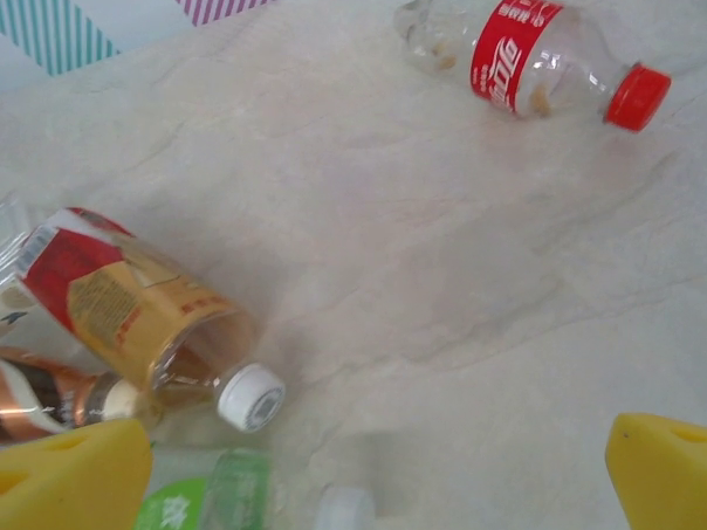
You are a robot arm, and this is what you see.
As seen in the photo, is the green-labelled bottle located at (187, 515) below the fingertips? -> yes
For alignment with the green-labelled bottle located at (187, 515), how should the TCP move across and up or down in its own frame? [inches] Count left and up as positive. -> +3.0, -4.1
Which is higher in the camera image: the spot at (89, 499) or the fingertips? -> the fingertips
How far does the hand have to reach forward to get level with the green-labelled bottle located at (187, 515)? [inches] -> 2.2
